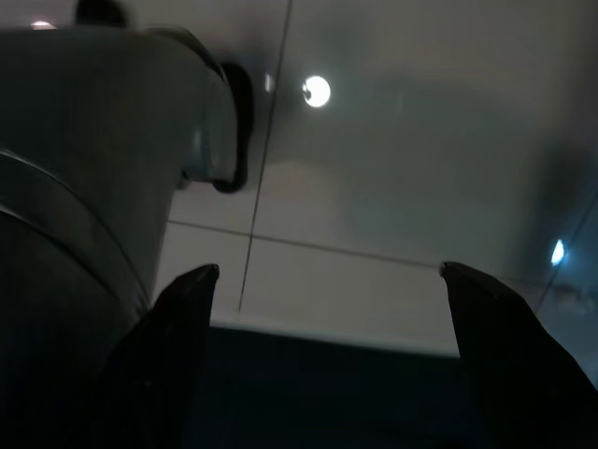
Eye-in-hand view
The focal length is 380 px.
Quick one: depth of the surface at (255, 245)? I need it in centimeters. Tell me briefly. The estimated depth of the surface at (255, 245) from the camera is 63.8cm.
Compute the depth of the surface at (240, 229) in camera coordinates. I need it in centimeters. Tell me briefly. Seen from the camera, the surface at (240, 229) lies at a depth of 62.3cm.
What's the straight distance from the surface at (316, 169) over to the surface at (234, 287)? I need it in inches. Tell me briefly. Measured in 3D, the distance from the surface at (316, 169) to the surface at (234, 287) is 9.7in.
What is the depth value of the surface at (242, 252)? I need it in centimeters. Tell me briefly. From the viewpoint of this photo, the surface at (242, 252) is 64.0cm away.
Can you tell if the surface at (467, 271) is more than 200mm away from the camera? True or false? false
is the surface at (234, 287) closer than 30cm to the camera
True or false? false
